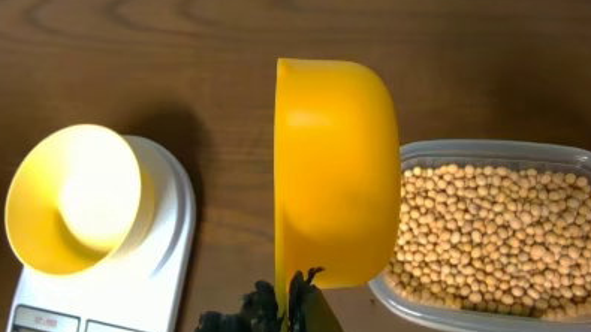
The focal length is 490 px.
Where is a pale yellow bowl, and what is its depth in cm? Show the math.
Position in the image: (80, 207)
Edge pixels: (45, 139), (102, 259)
Size in the image = sqrt((102 - 45)^2 + (259 - 139)^2) = 133 px
True size: about 10.8 cm
Depth = focal length * true size / size in the image = 490 * 10.8 / 133 = 39.8 cm
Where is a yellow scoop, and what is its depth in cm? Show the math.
Position in the image: (335, 120)
Edge pixels: (276, 186), (398, 186)
Size in the image = 398 - 276 = 122 px
True size: about 2.8 cm
Depth = focal length * true size / size in the image = 490 * 2.8 / 122 = 11.2 cm
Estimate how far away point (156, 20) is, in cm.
51.4
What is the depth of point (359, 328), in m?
0.366
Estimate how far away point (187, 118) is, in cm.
46.4
